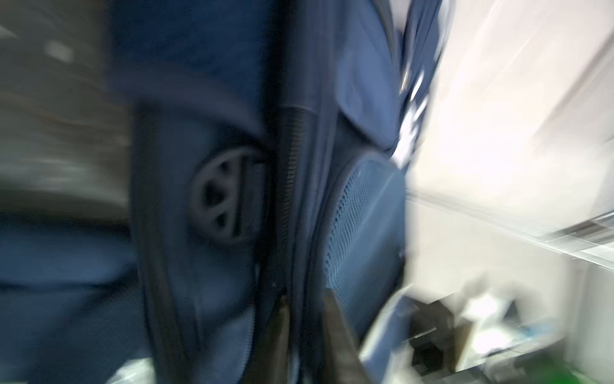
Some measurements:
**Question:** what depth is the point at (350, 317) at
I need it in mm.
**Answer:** 79 mm from the camera.

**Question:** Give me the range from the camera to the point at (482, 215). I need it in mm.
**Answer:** 730 mm from the camera.

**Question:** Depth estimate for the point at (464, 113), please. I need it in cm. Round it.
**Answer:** 43 cm.

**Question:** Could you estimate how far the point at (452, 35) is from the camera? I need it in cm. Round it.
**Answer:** Approximately 32 cm.

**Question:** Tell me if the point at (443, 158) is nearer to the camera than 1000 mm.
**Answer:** yes

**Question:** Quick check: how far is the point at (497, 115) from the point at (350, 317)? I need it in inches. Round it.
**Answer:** 20 in or so.

